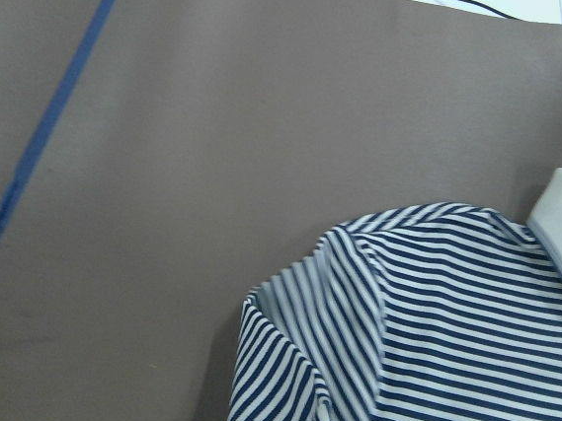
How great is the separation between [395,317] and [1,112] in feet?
0.94

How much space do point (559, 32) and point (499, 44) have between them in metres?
0.07

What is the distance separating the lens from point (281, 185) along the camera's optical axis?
311 mm

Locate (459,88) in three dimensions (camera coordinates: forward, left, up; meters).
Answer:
(0.361, -0.141, 0.097)

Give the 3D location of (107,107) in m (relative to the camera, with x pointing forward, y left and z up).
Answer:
(0.314, 0.119, 0.070)

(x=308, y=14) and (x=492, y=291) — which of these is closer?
(x=492, y=291)

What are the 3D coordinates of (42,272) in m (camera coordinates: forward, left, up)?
(0.270, 0.139, -0.036)

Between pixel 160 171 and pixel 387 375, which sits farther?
pixel 160 171

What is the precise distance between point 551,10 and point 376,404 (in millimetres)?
501

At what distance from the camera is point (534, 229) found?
311mm

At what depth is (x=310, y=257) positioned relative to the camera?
0.951ft

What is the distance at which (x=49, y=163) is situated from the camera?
0.967 ft

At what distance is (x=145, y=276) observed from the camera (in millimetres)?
278

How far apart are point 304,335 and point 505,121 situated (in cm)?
23.2

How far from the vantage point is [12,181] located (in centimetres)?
28.7

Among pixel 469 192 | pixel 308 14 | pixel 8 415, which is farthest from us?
pixel 308 14

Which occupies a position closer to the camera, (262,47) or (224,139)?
(224,139)

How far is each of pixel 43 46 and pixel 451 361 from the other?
1.125 ft

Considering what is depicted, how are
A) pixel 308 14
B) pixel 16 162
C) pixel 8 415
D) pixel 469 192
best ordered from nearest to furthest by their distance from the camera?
pixel 8 415, pixel 16 162, pixel 469 192, pixel 308 14

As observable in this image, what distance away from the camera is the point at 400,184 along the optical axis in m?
0.32

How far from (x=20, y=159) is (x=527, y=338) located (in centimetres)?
34.0

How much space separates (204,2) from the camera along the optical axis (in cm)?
35.6

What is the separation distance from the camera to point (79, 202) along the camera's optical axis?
288 mm
